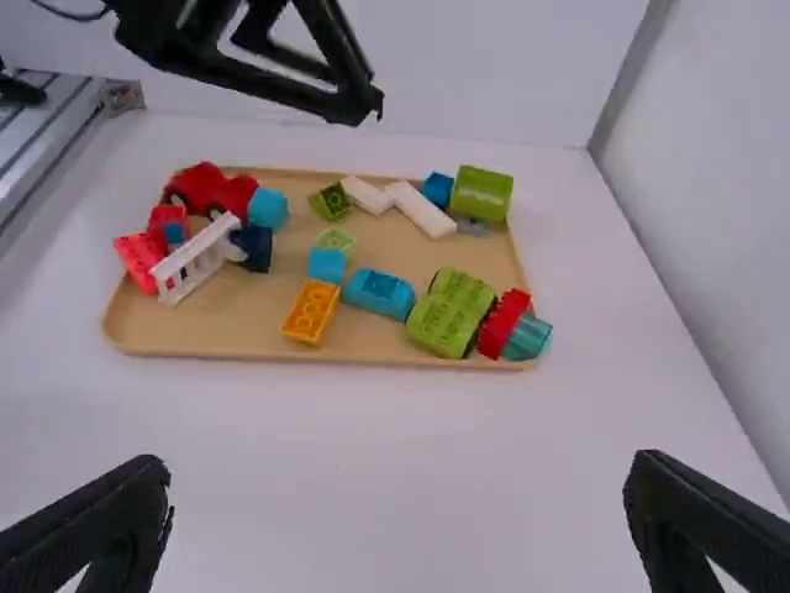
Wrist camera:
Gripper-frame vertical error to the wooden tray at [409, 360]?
Go 15.1 centimetres down.
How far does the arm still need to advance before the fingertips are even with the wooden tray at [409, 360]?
The wooden tray at [409, 360]: 27.9 centimetres.
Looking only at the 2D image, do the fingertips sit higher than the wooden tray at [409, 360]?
No.
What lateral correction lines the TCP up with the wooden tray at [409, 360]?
Just about 0.9 centimetres right.
